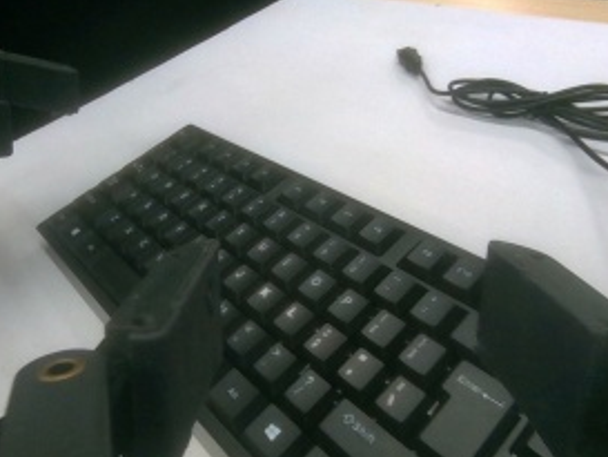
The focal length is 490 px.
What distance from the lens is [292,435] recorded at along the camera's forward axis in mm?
168

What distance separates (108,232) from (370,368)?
0.181 meters

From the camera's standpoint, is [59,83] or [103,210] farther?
[103,210]

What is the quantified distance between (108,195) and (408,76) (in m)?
0.240

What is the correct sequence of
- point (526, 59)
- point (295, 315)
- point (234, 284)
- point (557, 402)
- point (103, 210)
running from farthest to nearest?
1. point (526, 59)
2. point (103, 210)
3. point (234, 284)
4. point (295, 315)
5. point (557, 402)

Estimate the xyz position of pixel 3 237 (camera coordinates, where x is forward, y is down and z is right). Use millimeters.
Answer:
(337, 6, -210)

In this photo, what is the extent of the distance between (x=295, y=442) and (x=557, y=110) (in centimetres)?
24.4

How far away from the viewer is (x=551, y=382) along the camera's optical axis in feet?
0.243

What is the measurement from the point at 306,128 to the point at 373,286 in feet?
0.592

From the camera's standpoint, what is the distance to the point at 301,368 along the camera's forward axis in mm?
190

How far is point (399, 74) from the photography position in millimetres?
389

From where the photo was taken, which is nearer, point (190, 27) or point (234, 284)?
point (234, 284)

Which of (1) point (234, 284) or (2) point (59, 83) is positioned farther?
(2) point (59, 83)

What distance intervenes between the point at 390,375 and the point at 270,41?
15.96 inches

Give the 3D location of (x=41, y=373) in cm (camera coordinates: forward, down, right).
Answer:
(6.7, 2.0, -3.7)

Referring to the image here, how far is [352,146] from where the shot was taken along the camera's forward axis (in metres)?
0.328

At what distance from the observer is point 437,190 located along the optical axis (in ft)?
0.908

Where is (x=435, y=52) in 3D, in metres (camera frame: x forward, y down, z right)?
(0.403, -0.145, 0.109)

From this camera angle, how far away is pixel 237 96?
41.9cm

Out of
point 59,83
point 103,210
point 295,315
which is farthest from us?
point 103,210

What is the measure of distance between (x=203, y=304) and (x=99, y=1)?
53.4cm

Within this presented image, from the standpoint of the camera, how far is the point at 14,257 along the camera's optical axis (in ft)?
1.043

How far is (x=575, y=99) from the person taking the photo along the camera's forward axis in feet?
0.936
